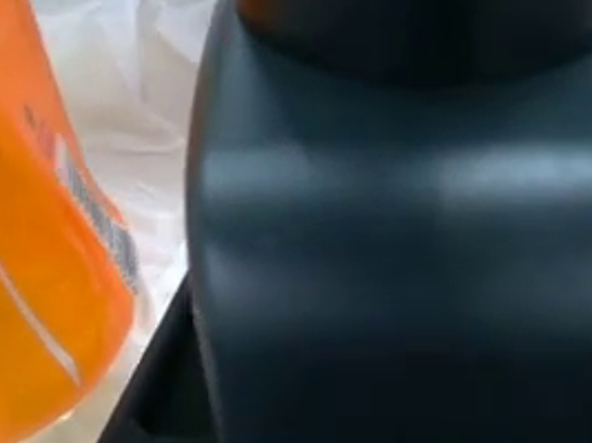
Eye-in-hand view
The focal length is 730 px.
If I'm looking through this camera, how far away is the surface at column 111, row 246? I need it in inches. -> 5.8
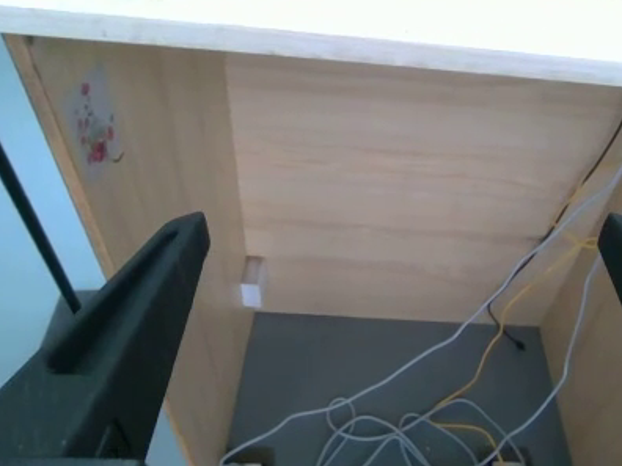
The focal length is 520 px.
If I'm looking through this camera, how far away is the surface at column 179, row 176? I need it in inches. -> 27.4
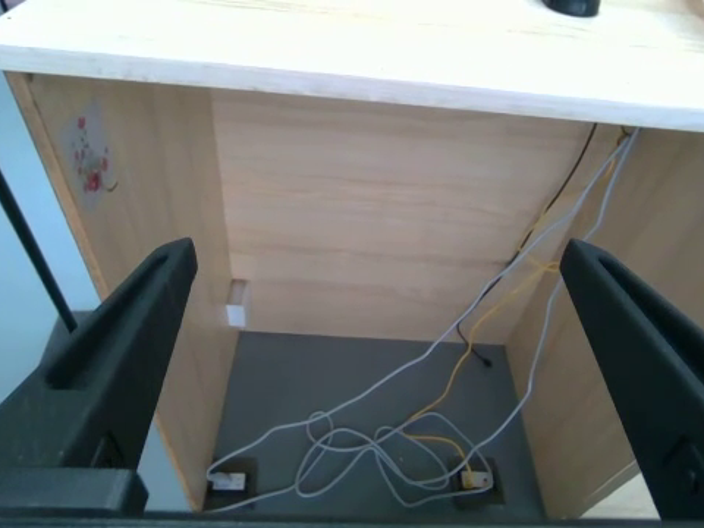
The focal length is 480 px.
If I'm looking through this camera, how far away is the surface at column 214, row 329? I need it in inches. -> 39.4
